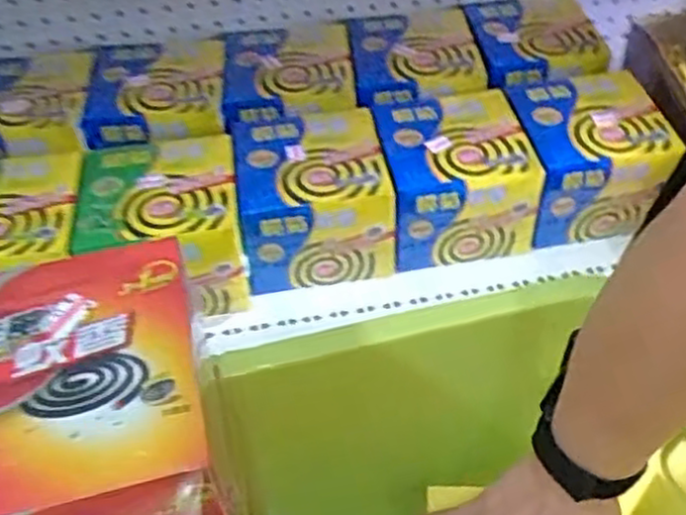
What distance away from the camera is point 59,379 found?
1.029ft

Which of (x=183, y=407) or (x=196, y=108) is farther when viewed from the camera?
(x=196, y=108)

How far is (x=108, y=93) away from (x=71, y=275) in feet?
1.447

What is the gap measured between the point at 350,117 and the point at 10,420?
486 millimetres

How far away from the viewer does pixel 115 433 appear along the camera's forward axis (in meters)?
0.296

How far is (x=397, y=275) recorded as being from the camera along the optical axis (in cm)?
70.9

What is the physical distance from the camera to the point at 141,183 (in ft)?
2.128

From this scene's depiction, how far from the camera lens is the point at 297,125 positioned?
27.69 inches

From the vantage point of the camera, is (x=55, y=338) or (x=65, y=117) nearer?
(x=55, y=338)

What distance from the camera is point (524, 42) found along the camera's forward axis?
2.622ft

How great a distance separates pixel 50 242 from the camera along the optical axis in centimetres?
60.8

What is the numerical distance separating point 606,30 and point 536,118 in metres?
0.291

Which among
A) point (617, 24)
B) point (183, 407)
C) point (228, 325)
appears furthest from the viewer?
point (617, 24)

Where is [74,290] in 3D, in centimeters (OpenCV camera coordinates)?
(-12.4, 1.5, 34.9)

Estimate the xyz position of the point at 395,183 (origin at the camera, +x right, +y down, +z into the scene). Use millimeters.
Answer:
(46, -64, 645)

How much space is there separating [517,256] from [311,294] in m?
0.206

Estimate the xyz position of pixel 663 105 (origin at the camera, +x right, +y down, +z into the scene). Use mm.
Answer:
(324, -154, 734)

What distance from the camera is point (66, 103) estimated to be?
0.742 metres

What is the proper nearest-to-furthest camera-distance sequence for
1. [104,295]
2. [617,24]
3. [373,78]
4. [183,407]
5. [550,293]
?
[183,407], [104,295], [550,293], [373,78], [617,24]

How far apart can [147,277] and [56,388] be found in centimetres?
6.5

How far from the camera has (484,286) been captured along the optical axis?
0.699 m

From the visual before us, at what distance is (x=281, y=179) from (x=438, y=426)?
0.828 ft

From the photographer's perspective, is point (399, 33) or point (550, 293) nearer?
point (550, 293)
